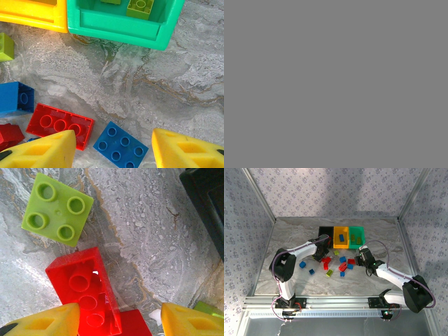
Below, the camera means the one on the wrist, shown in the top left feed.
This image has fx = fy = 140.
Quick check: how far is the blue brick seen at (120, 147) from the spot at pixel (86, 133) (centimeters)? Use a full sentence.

The real-world distance between the blue brick seen at (120, 147) and the spot at pixel (86, 133) is approximately 4.1 centimeters.

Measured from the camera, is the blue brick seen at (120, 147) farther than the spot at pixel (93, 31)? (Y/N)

N

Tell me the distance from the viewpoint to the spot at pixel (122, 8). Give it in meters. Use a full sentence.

The distance from the camera to the spot at pixel (122, 8) is 0.211 meters.

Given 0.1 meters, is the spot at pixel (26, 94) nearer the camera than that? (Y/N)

N

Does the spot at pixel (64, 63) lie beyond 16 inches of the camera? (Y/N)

N

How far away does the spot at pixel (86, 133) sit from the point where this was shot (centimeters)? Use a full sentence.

The spot at pixel (86, 133) lies at roughly 15.0 centimeters from the camera.

